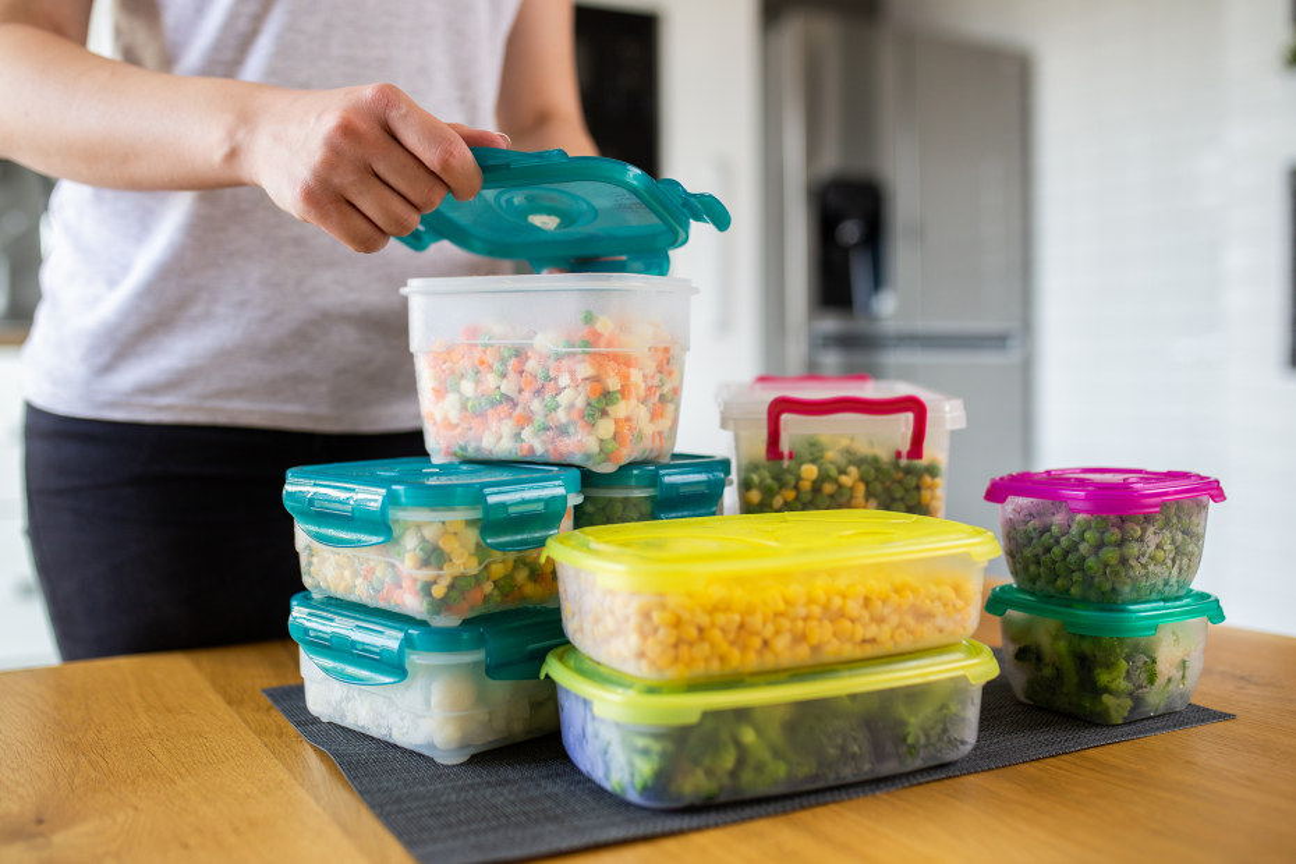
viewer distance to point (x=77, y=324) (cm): 104
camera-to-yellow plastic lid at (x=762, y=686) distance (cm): 68
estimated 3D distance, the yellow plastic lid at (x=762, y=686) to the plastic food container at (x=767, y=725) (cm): 2
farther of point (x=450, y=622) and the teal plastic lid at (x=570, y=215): teal plastic lid at (x=570, y=215)
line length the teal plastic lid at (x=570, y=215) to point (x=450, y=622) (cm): 25
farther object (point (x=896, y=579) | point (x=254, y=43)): point (x=254, y=43)
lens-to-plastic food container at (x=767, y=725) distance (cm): 69
